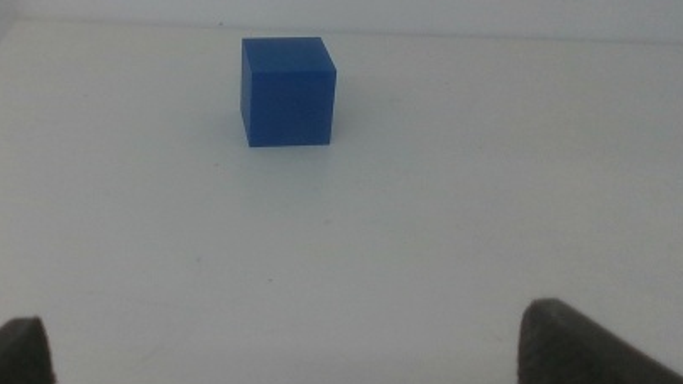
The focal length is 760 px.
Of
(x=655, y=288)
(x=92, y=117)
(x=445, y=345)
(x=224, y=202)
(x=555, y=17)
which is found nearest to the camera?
(x=445, y=345)

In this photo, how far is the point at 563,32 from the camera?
643mm

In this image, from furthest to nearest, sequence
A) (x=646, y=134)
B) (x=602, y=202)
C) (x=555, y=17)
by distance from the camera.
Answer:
(x=555, y=17) → (x=646, y=134) → (x=602, y=202)

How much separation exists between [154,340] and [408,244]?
0.464 ft

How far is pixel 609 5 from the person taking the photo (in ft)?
2.073

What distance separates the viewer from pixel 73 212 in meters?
0.402

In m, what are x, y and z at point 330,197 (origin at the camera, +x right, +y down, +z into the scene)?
(-0.006, 0.003, 0.434)

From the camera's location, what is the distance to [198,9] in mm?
611

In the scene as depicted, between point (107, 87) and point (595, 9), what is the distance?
389 mm

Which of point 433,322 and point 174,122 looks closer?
point 433,322

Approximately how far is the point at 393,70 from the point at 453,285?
246 mm

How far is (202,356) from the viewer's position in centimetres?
32.4

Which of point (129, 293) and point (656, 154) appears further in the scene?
point (656, 154)

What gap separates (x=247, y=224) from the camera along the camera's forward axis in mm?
406

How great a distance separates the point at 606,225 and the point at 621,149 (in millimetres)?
90

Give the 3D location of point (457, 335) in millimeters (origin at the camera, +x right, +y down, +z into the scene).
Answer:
(51, 64, 349)

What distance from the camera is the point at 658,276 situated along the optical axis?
0.395 m

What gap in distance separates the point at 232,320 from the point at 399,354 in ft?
0.247

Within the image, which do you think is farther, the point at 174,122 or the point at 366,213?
the point at 174,122

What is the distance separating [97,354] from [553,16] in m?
0.467

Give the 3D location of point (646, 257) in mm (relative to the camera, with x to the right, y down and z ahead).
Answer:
(153, 33, 408)

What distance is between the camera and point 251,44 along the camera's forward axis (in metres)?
0.474

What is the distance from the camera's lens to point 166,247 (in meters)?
0.384
